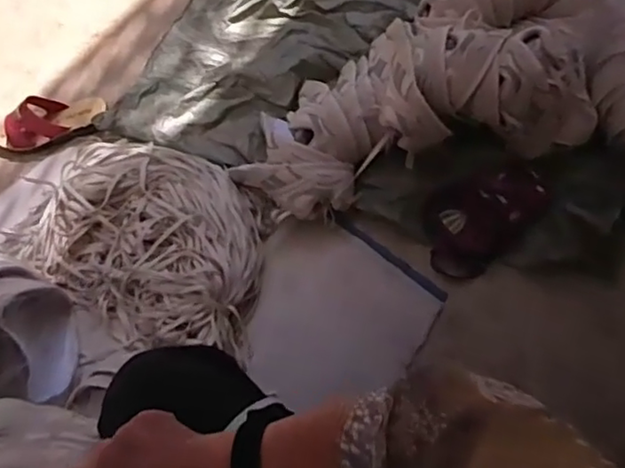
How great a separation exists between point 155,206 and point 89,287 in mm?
180

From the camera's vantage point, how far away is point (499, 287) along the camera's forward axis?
101.9 cm

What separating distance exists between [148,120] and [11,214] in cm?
30.1

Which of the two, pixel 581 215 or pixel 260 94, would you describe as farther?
pixel 260 94

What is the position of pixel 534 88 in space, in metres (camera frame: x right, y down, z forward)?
(0.341, -0.225, 0.947)

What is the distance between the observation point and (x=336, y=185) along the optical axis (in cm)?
101.7

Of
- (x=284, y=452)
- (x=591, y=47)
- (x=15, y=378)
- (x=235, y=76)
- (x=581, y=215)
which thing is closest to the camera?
(x=284, y=452)

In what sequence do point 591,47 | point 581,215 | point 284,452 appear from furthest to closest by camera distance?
point 591,47 > point 581,215 > point 284,452

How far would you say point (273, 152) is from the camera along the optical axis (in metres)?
1.018

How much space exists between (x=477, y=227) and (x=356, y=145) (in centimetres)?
25.0

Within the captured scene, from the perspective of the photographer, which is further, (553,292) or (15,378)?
(553,292)

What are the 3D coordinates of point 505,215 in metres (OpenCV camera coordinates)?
(0.322, -0.030, 1.027)

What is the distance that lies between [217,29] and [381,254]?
0.600 metres

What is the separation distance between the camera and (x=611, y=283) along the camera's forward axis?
38.15 inches

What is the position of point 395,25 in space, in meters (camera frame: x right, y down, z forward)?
(0.134, -0.336, 0.989)

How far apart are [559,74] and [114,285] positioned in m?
0.794

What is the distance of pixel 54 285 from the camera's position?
0.995 meters

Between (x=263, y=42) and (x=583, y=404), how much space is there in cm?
88.5

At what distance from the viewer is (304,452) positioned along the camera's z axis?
0.394 metres

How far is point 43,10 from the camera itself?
1.350m

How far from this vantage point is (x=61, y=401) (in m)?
0.926

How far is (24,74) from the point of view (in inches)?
50.18

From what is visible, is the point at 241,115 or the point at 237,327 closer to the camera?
the point at 237,327
